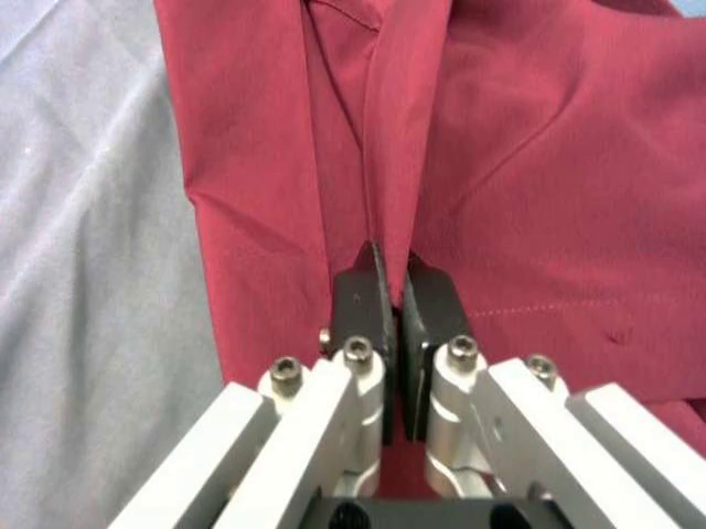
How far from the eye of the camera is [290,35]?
173mm

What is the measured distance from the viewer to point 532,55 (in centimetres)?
18.9

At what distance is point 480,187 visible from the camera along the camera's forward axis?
0.17 meters

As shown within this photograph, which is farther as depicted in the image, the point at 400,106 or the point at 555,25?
the point at 555,25

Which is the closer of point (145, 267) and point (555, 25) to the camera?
point (145, 267)

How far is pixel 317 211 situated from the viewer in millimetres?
158

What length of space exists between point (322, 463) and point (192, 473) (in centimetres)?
2.3

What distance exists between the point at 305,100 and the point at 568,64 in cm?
13.8

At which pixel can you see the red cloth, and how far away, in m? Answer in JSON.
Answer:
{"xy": [388, 142], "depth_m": 0.135}

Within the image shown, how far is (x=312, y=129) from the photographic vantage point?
0.17 metres

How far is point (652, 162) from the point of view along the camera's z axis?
17.4 cm

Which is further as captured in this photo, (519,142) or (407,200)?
(519,142)

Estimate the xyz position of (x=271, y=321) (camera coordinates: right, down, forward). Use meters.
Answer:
(-0.030, 0.016, 0.141)

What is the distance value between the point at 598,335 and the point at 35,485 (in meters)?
0.22

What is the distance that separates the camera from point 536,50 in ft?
0.62

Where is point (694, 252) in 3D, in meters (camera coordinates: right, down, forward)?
(0.163, -0.005, 0.168)

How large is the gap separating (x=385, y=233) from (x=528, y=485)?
0.07 meters

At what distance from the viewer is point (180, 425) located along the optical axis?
13.2cm
